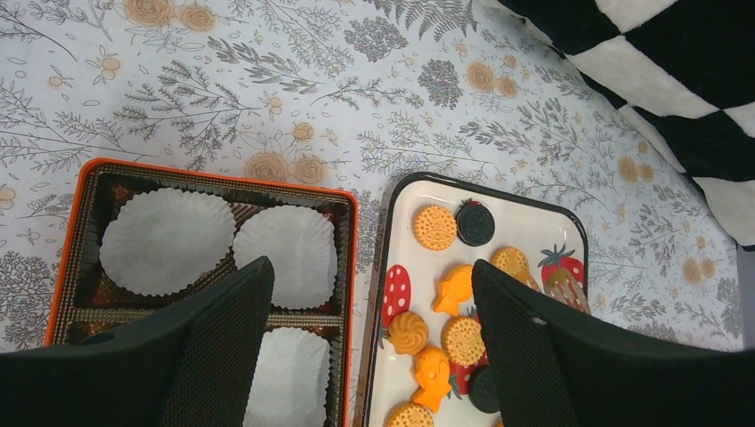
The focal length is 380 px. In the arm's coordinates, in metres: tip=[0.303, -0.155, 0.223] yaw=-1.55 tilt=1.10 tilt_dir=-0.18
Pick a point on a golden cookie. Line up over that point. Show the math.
Golden cookie: at (434, 221)
Spot straight below the gripper: (291, 278)
Offset right in the picture ≈ 0.143 m
Offset up in the picture ≈ 0.060 m
Picture right, in the arm's axes = (cos(yaw), sin(yaw)) = (cos(-1.55), sin(-1.55)) = (0.021, -1.000)
Picture up, in the arm's axes = (-sin(yaw), cos(yaw)) = (1.000, 0.021)
Move = offset right × picture right + offset up × picture up = 0.143 × (0.021, -1.000) + 0.060 × (1.000, 0.021) = (0.063, -0.142) m
Target = tip + move = (0.303, -0.155) + (0.063, -0.142) = (0.366, -0.297) m
Distance to move = √(0.063² + (-0.142)²) = 0.155 m
Lined up before moving (within 0.02 m)? 0.155 ≥ 0.02, so no
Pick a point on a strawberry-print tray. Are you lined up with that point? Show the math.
Strawberry-print tray: at (539, 227)
Spot straight below the gripper: (291, 278)
Offset right in the picture ≈ 0.292 m
Offset up in the picture ≈ 0.065 m
Picture right, in the arm's axes = (cos(yaw), sin(yaw)) = (cos(-1.55), sin(-1.55)) = (0.021, -1.000)
Picture up, in the arm's axes = (-sin(yaw), cos(yaw)) = (1.000, 0.021)
Move = offset right × picture right + offset up × picture up = 0.292 × (0.021, -1.000) + 0.065 × (1.000, 0.021) = (0.071, -0.291) m
Target = tip + move = (0.303, -0.155) + (0.071, -0.291) = (0.374, -0.446) m
Distance to move = √(0.071² + (-0.291)²) = 0.300 m
Lined up (within 0.02 m)? 0.300 ≥ 0.02, so no
